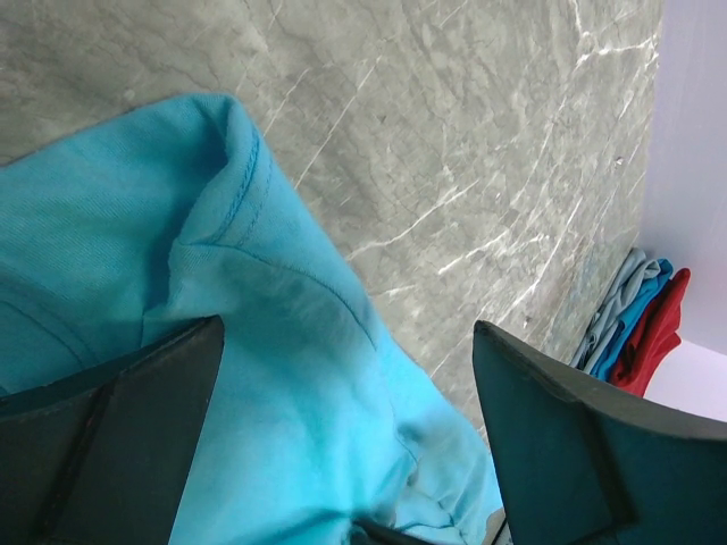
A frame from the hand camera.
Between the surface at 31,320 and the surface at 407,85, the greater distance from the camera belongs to the surface at 407,85.
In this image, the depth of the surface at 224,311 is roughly 14.5 cm.
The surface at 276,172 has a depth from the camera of 13.9 cm.
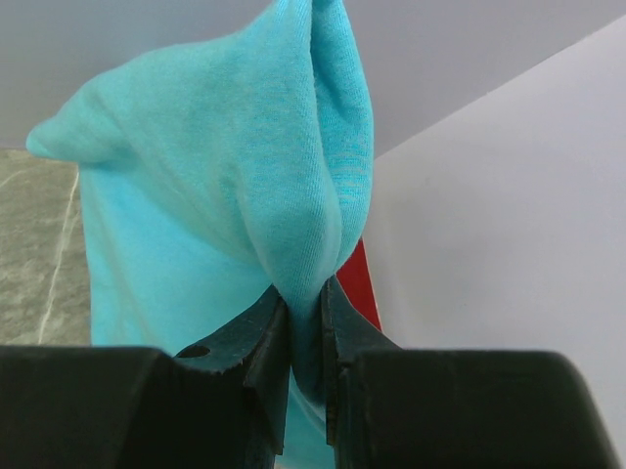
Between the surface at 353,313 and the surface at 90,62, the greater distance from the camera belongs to the surface at 90,62.
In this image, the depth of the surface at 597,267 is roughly 34.2 cm.
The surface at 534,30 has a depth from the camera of 31.3 cm.
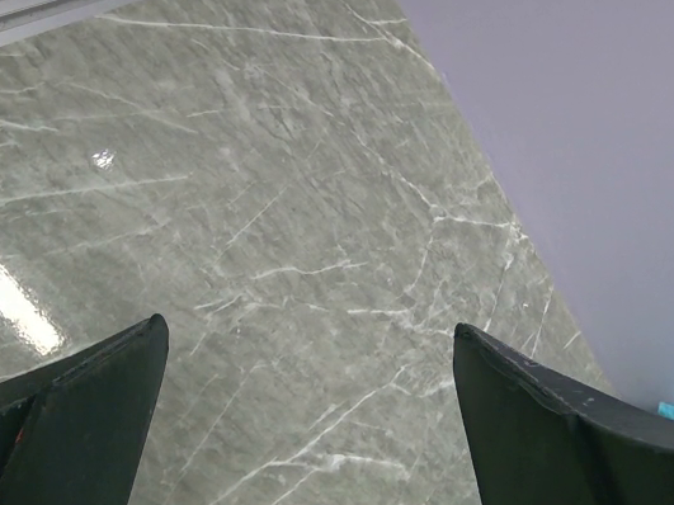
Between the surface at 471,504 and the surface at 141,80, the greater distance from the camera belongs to the surface at 471,504.
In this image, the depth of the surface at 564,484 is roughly 7.8 cm.
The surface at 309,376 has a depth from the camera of 41.6 cm.
